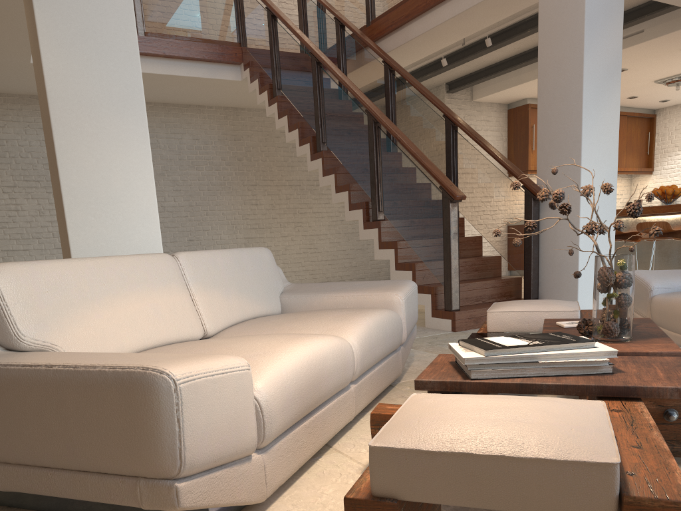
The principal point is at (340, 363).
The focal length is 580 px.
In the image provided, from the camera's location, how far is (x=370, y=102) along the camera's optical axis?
5.23 meters

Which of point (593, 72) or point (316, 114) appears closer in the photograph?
point (593, 72)

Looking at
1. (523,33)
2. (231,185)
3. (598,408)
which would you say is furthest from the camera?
(231,185)

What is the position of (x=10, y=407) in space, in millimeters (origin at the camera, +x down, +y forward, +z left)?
(103, 1367, 778)

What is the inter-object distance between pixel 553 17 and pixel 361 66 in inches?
108

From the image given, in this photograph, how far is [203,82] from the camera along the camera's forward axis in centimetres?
747

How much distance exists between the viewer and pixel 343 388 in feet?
7.32

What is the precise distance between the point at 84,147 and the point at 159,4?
5.27 meters

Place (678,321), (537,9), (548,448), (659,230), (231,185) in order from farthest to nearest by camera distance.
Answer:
(231,185), (537,9), (678,321), (659,230), (548,448)

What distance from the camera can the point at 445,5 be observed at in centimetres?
581

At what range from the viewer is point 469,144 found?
5452 millimetres

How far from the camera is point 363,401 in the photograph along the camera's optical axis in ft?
8.08

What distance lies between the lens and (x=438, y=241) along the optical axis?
4.68 metres

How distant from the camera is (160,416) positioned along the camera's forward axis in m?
1.23

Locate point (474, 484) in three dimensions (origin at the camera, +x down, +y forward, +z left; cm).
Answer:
(20, 96, -22)

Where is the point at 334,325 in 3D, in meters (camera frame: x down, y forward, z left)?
(-0.16, 2.40, 0.02)

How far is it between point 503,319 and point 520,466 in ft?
6.01

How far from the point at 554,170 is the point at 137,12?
6.64 metres

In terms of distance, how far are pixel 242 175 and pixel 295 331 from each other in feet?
24.3

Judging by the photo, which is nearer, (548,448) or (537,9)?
(548,448)

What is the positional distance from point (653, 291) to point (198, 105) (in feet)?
25.3

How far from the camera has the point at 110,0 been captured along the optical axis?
276 cm

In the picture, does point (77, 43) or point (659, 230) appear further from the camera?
point (77, 43)
